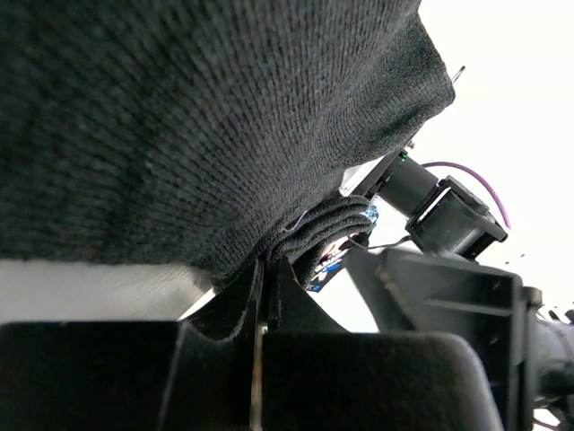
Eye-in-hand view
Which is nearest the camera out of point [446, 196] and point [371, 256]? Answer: point [371, 256]
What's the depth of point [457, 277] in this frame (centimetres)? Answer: 19.6
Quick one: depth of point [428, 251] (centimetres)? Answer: 42.5
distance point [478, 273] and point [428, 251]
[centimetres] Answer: 23.5
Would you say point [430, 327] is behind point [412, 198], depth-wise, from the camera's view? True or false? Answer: False
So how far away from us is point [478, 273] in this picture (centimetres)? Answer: 19.9
